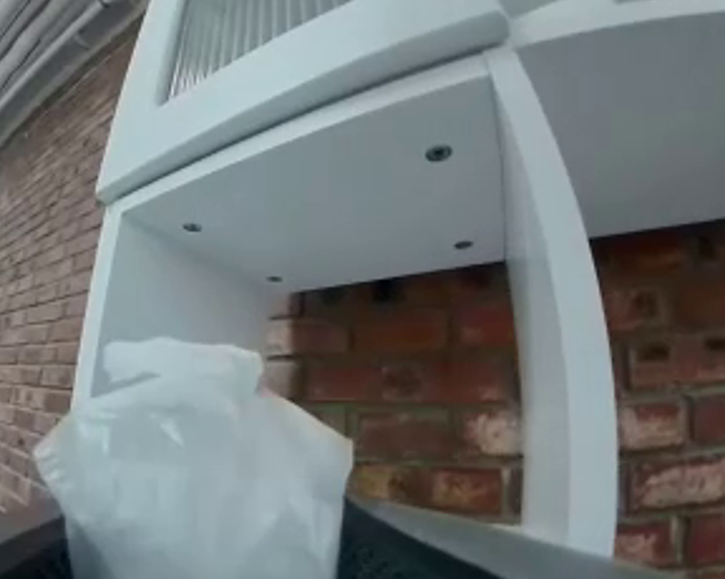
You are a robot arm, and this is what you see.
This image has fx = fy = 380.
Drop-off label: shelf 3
From where this photo was taken, how far away is the point at (3,454)? A rough figure will do. Don't use digits. sixty-five centimetres
So which is further, the pack seen at (195,542) or the point at (414,404)? the point at (414,404)
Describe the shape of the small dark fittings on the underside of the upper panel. They are round, looking like small ovals from this angle.
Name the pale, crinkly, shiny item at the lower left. A white plastic bag or wrapping
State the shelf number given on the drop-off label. Shelf 3
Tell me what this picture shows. A crinkled white plastic item is in front of an open compartment in a white shelving unit, with red and brown brickwork behind and to the left.
